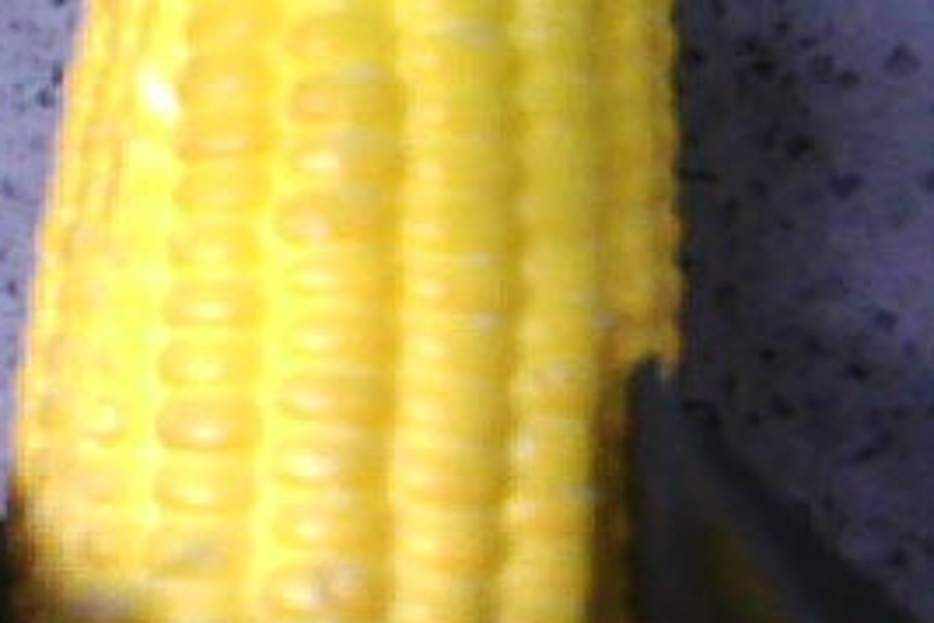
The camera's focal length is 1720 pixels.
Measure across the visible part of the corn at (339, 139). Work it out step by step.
True size ≈ 4.2 cm
Opposite edges: (61, 138), (674, 142)
Size in the image = √((674 − 61)² + (142 − 138)²) = 613 px
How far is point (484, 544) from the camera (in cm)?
9.6
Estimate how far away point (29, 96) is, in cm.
17.1
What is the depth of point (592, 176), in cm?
10.9
